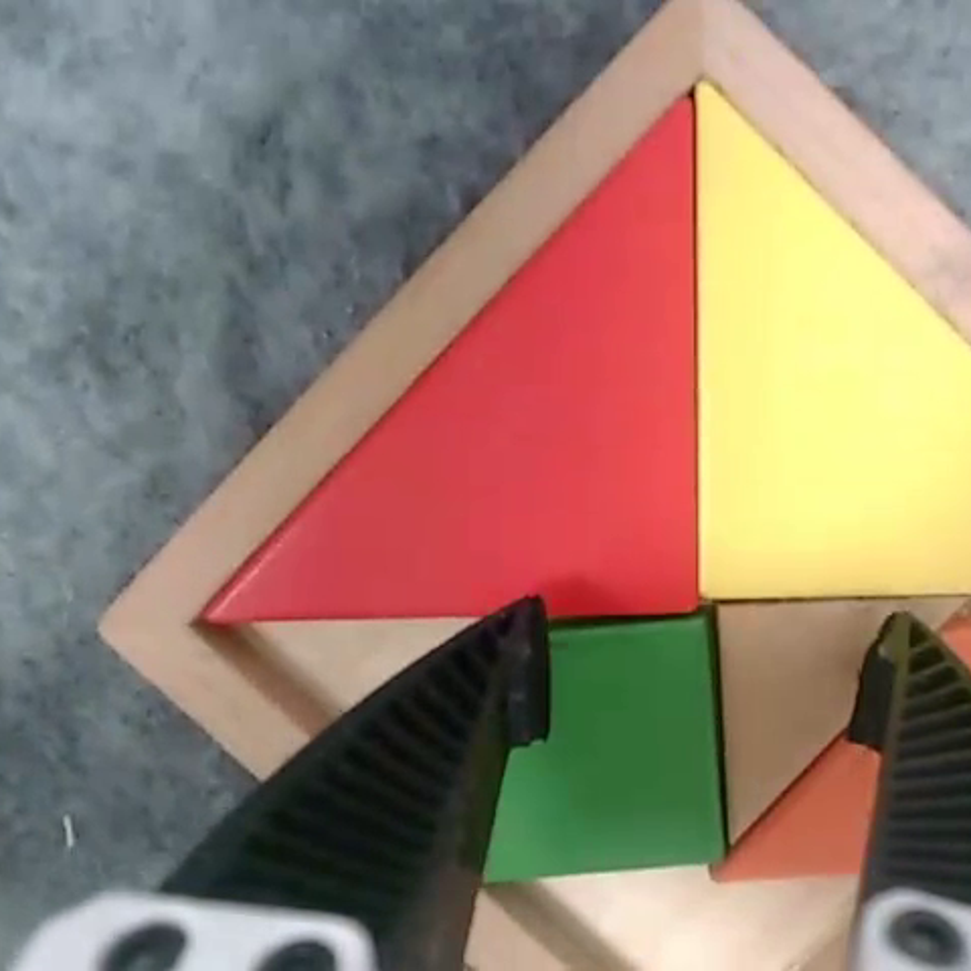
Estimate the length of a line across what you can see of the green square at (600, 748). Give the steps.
Real size: about 3.6 cm
Opposite edges: (593, 622), (607, 870)
Apparent size = sqrt((607 - 593)^2 + (870 - 622)^2) = 248 px
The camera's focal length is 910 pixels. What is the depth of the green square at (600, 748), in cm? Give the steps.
Depth = focal length * real size / apparent size = 910 * 3.6 / 248 = 13.2 cm
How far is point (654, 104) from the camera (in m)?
0.123
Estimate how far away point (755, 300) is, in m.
0.125
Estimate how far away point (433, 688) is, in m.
0.104
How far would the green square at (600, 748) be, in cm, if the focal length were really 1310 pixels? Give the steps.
Depth = focal length * real size / apparent size = 1310 * 3.6 / 248 = 19.0 cm
